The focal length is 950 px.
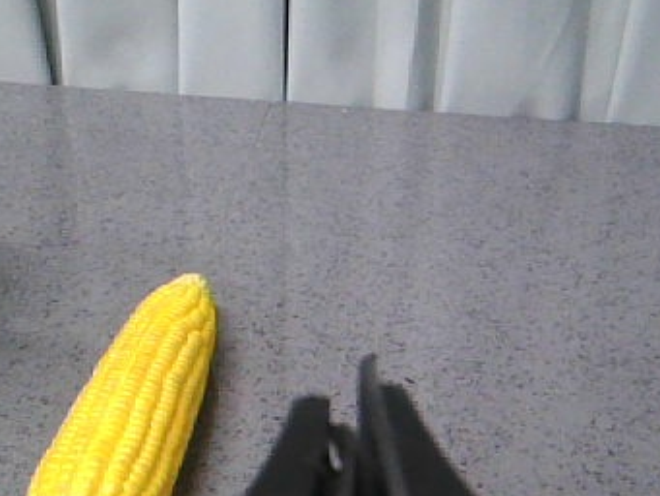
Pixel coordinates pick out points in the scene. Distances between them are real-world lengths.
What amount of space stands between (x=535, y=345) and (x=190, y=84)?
1.356 feet

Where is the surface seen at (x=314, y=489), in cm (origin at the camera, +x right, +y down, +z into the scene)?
(-0.1, 2.2, 9.0)

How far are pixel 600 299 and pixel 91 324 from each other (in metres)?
0.287

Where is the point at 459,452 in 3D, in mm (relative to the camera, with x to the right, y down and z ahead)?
(59, 93, 439)

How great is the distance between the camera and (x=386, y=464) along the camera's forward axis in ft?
0.311

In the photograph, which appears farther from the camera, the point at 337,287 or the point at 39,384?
the point at 337,287

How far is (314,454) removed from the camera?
9.6cm

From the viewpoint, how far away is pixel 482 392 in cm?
47.6

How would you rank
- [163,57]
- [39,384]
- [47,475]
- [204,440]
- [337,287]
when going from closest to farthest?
[47,475] < [204,440] < [39,384] < [337,287] < [163,57]

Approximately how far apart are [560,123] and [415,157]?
0.480ft

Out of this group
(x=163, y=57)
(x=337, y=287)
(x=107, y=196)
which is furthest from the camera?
(x=163, y=57)

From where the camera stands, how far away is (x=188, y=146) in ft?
2.344

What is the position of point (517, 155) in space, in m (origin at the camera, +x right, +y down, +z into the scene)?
(0.143, -0.070, 0.722)

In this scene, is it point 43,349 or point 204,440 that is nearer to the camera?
point 204,440

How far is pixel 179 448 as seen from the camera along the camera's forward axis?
0.394 meters

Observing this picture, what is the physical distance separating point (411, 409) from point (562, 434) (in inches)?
14.44

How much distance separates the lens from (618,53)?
749 mm

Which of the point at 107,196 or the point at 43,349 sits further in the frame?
the point at 107,196

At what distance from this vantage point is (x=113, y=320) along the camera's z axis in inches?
20.40

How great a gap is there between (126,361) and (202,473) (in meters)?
0.060

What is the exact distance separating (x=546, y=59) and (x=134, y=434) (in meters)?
0.506

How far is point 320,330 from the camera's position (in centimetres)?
51.7

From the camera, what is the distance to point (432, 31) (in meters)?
0.762
